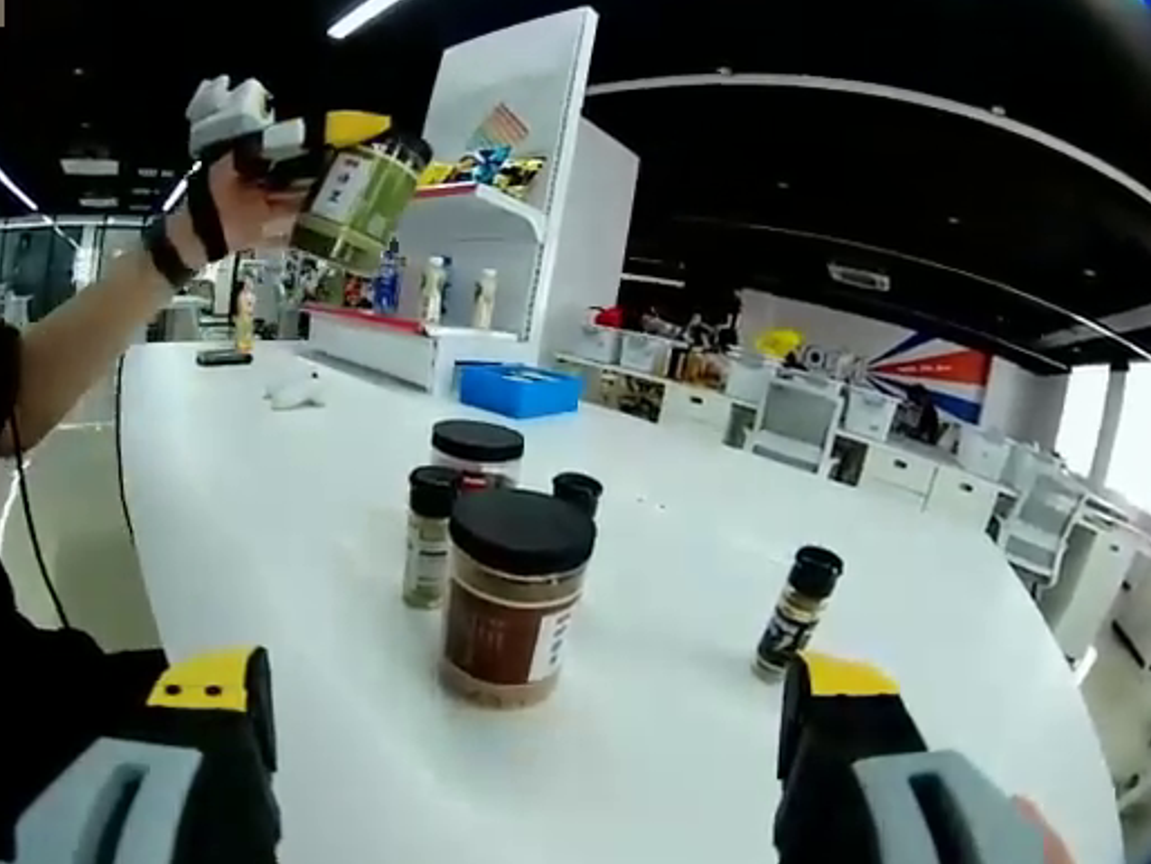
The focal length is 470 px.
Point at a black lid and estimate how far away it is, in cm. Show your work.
Pixel: (525, 531)
Opposite edges: (453, 532), (594, 532)
Apparent size = 594 − 453 = 141 px
Physical size ≈ 7.9 cm
Distance = focal length × physical size ÷ apparent size = 470 × 7.9 ÷ 141 = 26.3 cm
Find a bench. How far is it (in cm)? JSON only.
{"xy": [686, 789], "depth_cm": 20.7}
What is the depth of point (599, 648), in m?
0.338
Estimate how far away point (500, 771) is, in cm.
21.3
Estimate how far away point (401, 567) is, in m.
0.404
